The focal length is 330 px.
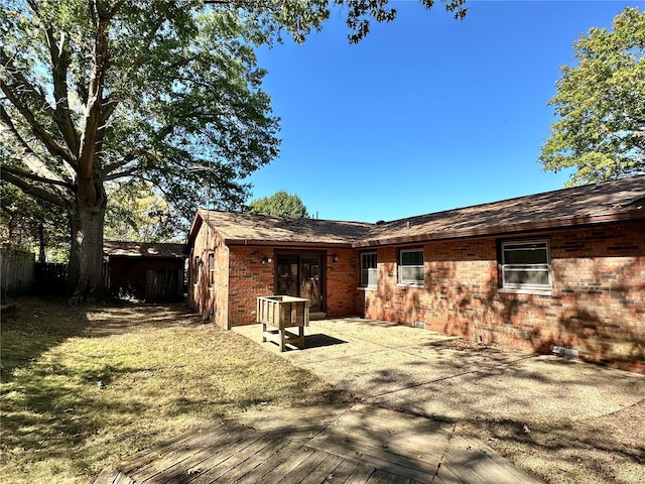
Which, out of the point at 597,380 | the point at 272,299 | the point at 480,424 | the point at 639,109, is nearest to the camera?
the point at 480,424

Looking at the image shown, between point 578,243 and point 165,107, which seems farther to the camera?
point 165,107

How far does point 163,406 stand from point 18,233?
25.1 meters

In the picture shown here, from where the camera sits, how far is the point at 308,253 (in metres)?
11.9

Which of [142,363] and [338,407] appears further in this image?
[142,363]

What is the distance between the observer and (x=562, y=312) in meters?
6.46

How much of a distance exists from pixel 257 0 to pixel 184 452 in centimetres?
1344

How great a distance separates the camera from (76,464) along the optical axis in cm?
298

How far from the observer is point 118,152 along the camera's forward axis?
15.1 m

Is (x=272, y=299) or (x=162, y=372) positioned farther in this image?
(x=272, y=299)

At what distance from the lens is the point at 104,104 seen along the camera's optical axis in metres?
12.8

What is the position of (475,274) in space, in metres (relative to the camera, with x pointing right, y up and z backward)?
(3.82, -0.82, -8.18)

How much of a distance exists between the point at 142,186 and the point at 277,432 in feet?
60.4

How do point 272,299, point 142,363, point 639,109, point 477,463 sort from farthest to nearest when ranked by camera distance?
point 639,109
point 272,299
point 142,363
point 477,463

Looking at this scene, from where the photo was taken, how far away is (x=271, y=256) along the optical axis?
1093 cm

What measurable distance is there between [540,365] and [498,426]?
10.1 feet

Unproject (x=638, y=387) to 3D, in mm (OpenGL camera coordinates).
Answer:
(4632, -2135, -4797)

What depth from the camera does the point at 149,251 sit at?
20031 mm

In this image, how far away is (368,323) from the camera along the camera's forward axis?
10.7 metres

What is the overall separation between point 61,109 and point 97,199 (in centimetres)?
395

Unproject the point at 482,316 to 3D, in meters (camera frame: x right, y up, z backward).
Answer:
(3.87, -1.80, -7.94)

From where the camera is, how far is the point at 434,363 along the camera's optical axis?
6168mm

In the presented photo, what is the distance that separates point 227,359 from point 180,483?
4.03 m
